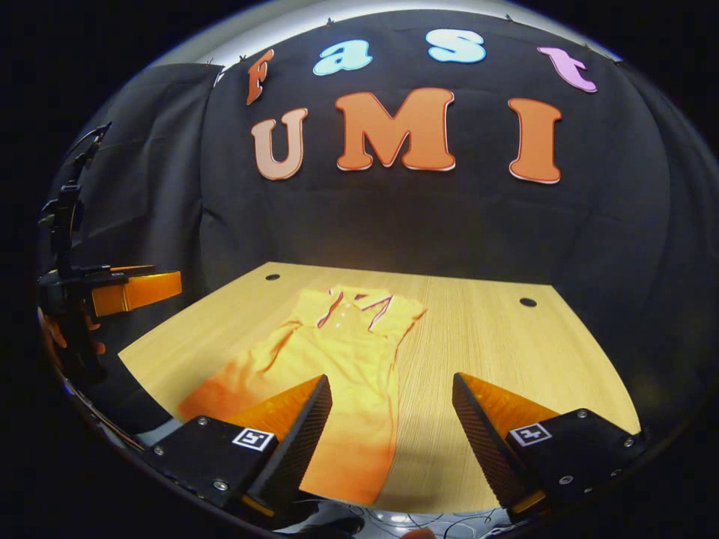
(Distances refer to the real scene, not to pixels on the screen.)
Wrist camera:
line length the spot at (405, 266) to the spot at (355, 165):
401 millimetres
the spot at (392, 297) z distance from camera:
592 millimetres
farther from viewpoint the spot at (355, 165) vs the spot at (405, 266):
the spot at (405, 266)
the spot at (539, 120) depth value:
391 millimetres
distance from the spot at (449, 104) to the spot at (497, 337):
681 millimetres
closer one (the spot at (497, 337), the spot at (466, 305)):
the spot at (497, 337)
distance from camera to the spot at (449, 104):
474 millimetres
